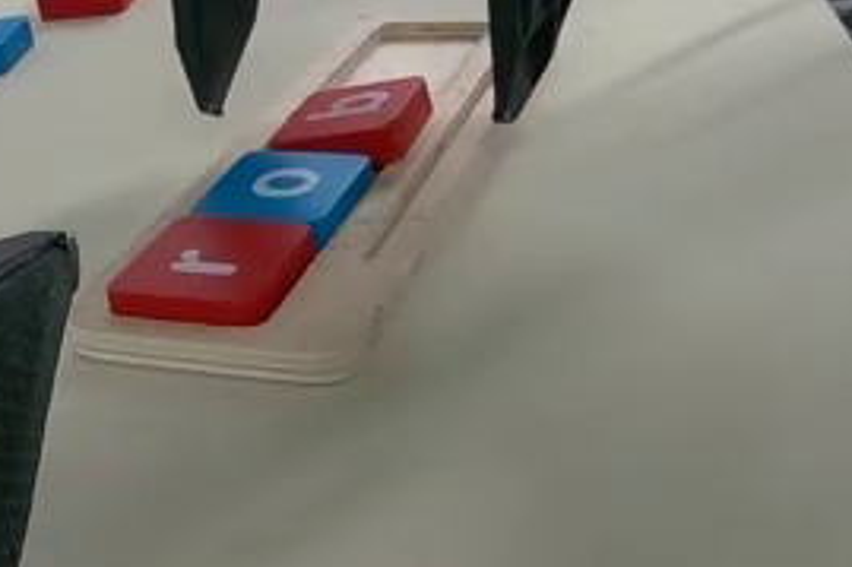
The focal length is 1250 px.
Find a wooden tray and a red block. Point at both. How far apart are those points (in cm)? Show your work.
Wooden tray: pixel (321, 334), depth ~ 23.0 cm
Red block: pixel (213, 270), depth ~ 24.7 cm
Difference in the image plane ~ 2.5 cm
Depth difference = 24.7 - 23.0 = 1.7 cm
Total distance = sqrt(difference in the image plane**2 + depth difference**2) = sqrt(2.5**2 + 1.7**2) = 3.0 cm
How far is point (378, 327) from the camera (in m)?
0.234
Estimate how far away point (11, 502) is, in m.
0.085
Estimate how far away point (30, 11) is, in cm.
46.5
